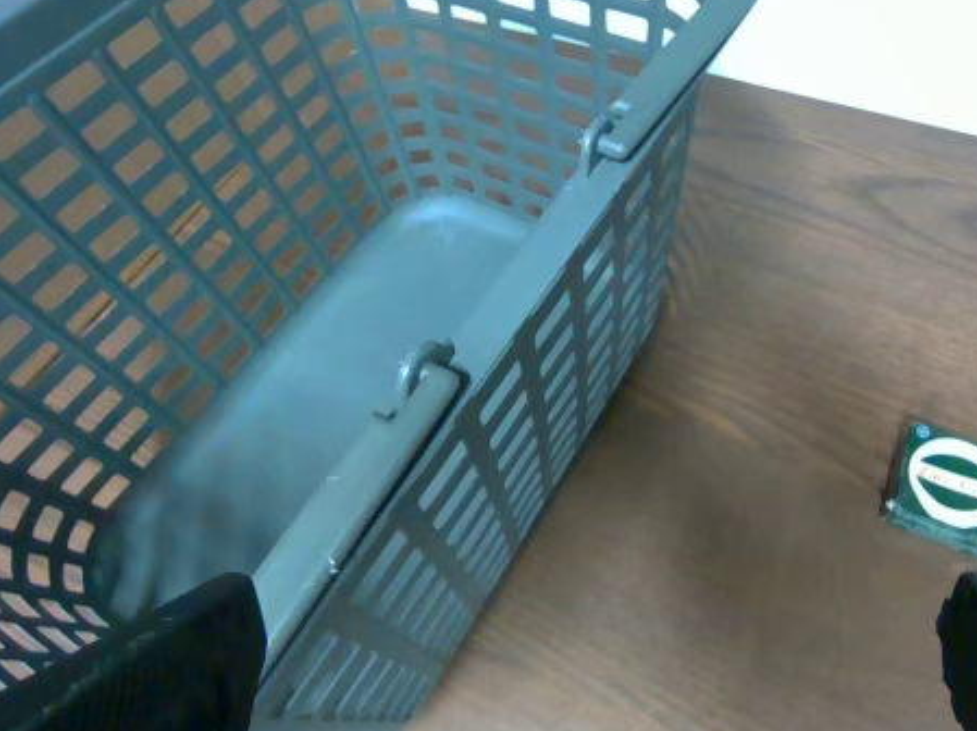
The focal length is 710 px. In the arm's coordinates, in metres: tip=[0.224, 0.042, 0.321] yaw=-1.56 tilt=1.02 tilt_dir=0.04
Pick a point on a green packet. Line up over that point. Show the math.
Green packet: pixel (954, 473)
Spot straight below the gripper: below the picture
Gap right in the picture ~ 0.201 m
Gap up in the picture ~ 0.148 m
Picture right, in the arm's axes = (cos(yaw), sin(yaw)) = (cos(-1.56), sin(-1.56)) = (0.011, -1.000)
Picture up, in the arm's axes = (-sin(yaw), cos(yaw)) = (1.000, 0.011)
Move = gap right * picture right + gap up * picture up = 0.201 * (0.011, -1.000) + 0.148 * (1.000, 0.011) = (0.150, -0.199) m
New position = tip + move = (0.224, 0.042) + (0.150, -0.199) = (0.374, -0.157) m
Distance to move = sqrt(0.150**2 + (-0.199)**2) = 0.249 m
Lined up to begin with (within 0.02 m)? 0.249 >= 0.02, so no
